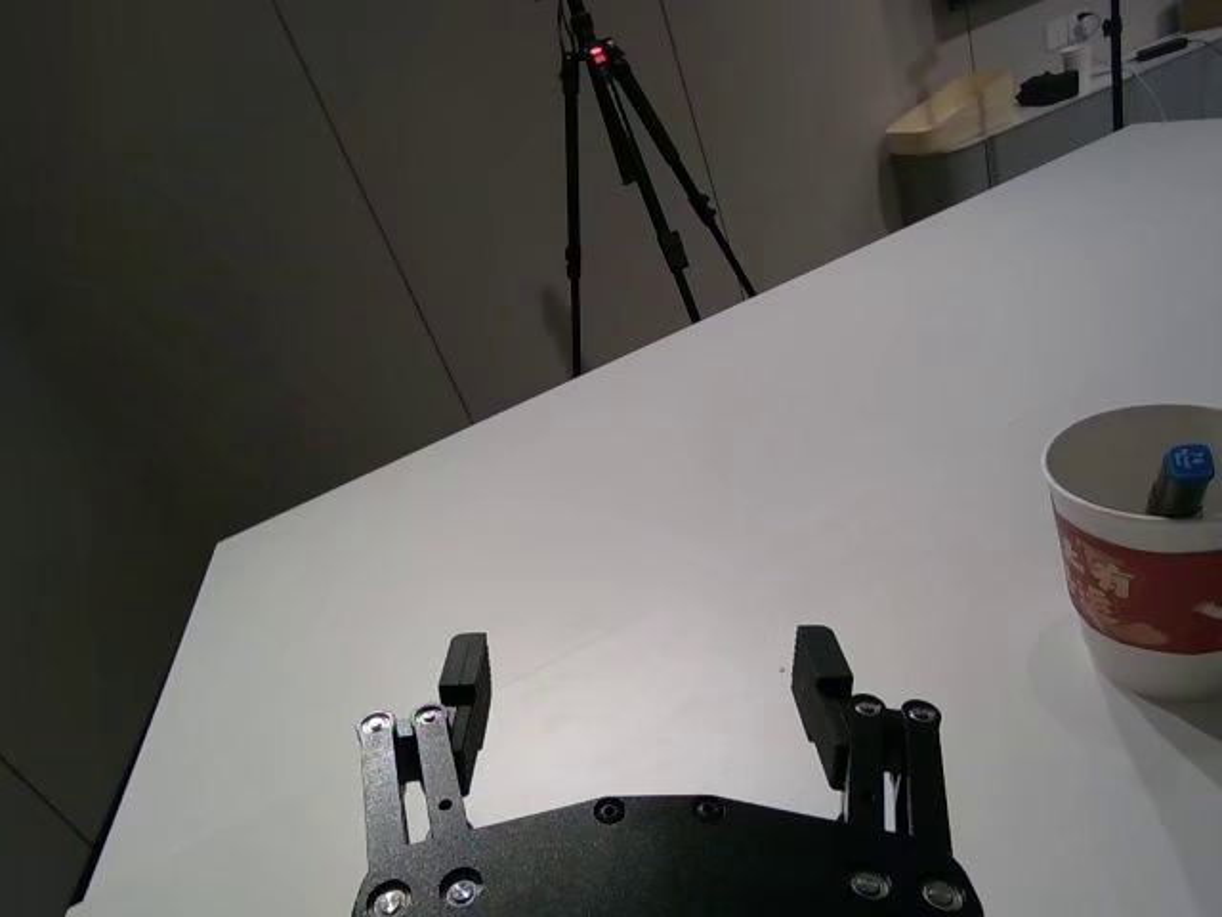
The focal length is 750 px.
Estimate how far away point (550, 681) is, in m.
0.52
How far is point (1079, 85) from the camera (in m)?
3.19
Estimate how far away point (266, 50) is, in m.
2.65
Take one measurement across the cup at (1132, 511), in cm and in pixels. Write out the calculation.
Real size ≈ 13.4 cm
Edge pixels: (1132, 407), (1132, 688)
Size in the image = 688 - 407 = 281 px
